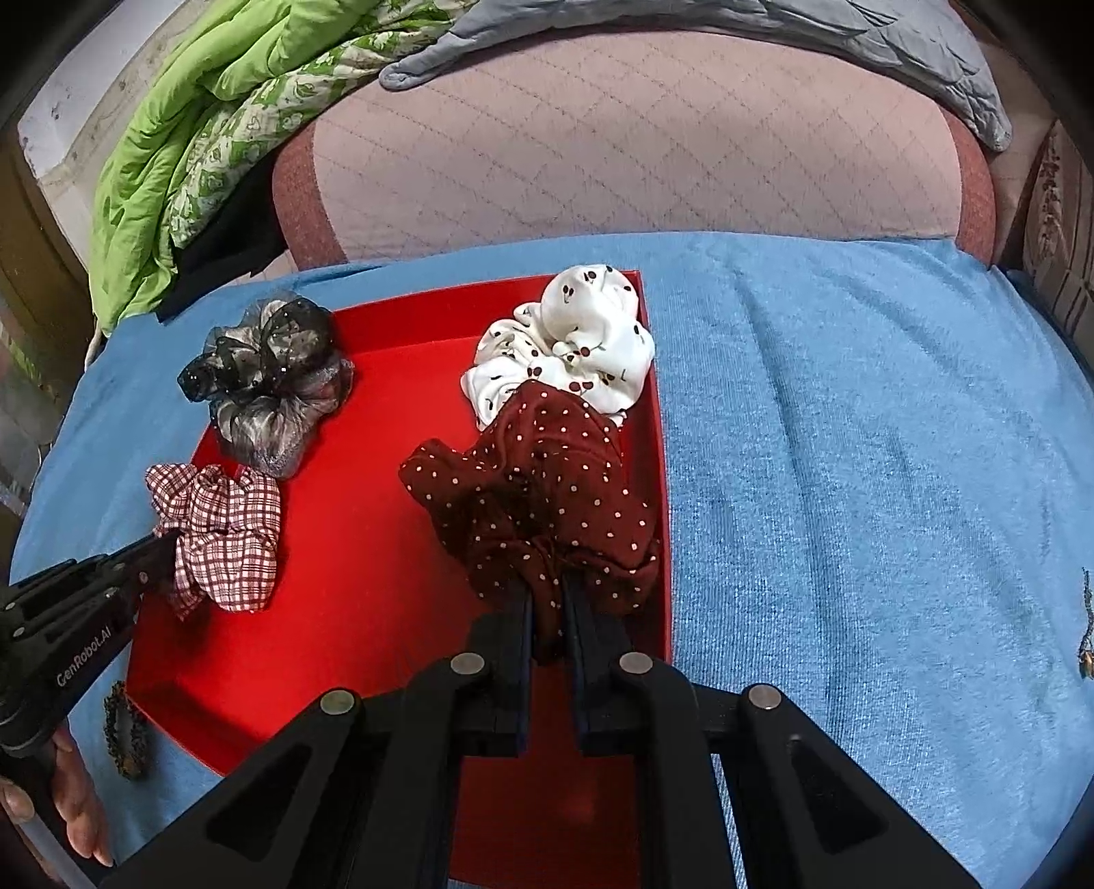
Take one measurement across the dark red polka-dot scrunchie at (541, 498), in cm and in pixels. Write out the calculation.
Physical span ≈ 5.4 cm
Edge pixels: (465, 565), (623, 471)
Span in pixels = √((623 - 465)² + (565 - 471)²) = 184 px
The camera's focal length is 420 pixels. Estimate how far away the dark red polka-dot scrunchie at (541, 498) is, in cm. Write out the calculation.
Depth = focal length · physical span / span in pixels = 420 · 5.4 / 184 = 12.3 cm
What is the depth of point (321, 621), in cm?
14.8
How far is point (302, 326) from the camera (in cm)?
17.7
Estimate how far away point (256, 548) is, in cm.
14.9
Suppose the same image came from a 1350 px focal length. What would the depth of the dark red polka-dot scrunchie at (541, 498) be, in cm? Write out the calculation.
Depth = focal length · physical span / span in pixels = 1350 · 5.4 / 184 = 39.6 cm
